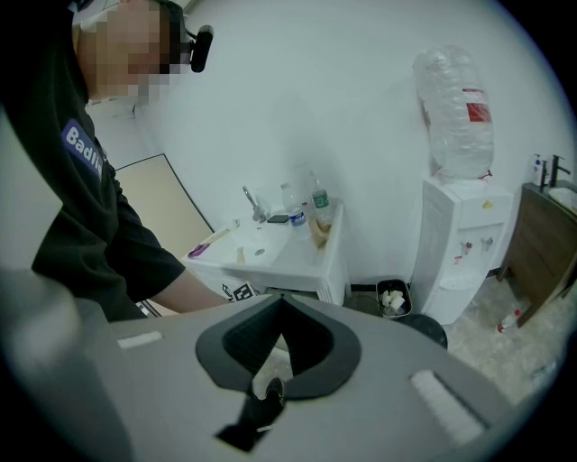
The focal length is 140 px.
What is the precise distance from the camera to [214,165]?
0.888m

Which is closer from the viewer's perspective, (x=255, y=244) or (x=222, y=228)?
(x=255, y=244)

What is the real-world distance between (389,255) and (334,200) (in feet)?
1.618

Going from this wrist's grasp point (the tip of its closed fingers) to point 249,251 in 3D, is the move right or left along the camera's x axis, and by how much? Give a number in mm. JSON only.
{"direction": "left", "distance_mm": 236}

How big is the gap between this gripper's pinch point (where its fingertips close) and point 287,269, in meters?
0.293

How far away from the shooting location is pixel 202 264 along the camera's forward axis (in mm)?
657

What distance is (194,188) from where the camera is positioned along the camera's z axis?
1123mm

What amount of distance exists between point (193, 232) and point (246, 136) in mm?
1034

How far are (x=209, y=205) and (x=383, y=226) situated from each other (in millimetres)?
1354

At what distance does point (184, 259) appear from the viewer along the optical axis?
825mm

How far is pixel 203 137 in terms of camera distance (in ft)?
2.591

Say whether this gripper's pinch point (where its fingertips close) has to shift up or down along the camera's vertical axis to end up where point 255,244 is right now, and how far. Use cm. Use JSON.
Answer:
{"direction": "down", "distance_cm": 5.3}

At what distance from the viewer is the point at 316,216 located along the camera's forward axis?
2.019 ft

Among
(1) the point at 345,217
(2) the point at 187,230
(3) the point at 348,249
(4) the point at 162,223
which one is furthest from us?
(2) the point at 187,230

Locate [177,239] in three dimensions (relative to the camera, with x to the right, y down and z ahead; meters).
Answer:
(-1.025, 0.104, 1.069)

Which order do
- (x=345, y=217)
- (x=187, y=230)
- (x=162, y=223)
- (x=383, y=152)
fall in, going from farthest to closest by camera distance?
(x=187, y=230) → (x=162, y=223) → (x=345, y=217) → (x=383, y=152)

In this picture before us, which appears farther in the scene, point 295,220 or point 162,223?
point 162,223

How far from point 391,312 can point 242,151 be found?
1.334 m

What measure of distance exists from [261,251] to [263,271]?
39.8 cm

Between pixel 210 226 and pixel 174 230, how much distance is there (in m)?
0.366

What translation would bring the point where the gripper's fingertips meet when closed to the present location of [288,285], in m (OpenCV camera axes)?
(0.013, 0.119, 0.284)

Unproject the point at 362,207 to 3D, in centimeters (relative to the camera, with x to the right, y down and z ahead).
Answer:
(39.3, -10.6, 64.8)

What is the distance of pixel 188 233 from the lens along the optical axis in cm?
116.3

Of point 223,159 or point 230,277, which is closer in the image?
point 230,277

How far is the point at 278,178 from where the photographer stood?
0.755 metres

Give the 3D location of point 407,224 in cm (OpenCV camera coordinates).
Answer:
(63.2, -2.2, 58.1)

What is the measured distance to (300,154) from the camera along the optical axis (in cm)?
63.5
